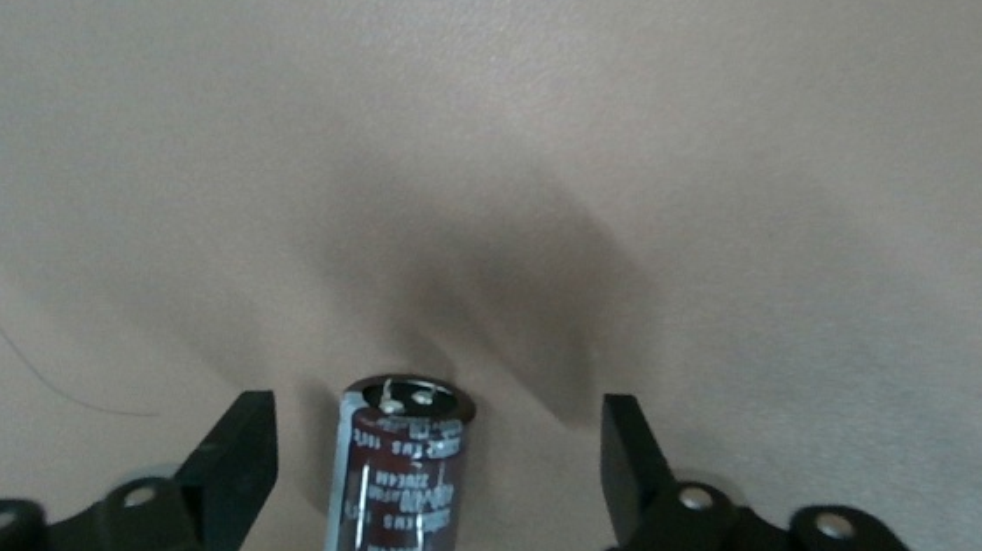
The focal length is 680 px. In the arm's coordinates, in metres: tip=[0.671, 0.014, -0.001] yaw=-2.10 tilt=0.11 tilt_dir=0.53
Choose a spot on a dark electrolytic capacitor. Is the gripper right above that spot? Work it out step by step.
Dark electrolytic capacitor: at (405, 492)
Where the gripper would land: (437, 440)
Offset right in the picture ≈ -0.003 m
Offset up in the picture ≈ -0.002 m
Picture right, in the arm's axes = (cos(yaw), sin(yaw)) = (cos(-2.10), sin(-2.10)) = (-0.505, -0.863)
Picture up, in the arm's axes = (-sin(yaw), cos(yaw)) = (0.863, -0.505)
Move = offset right * picture right + offset up * picture up = -0.003 * (-0.505, -0.863) + (-0.002) * (0.863, -0.505) = (0.000, 0.004) m
Target = tip + move = (0.671, 0.014) + (0.000, 0.004) = (0.671, 0.018) m
Length of the move = sqrt(0.000^2 + 0.004^2) = 0.004 m
Lined up (within 0.02 m)? 0.004 < 0.02, so yes
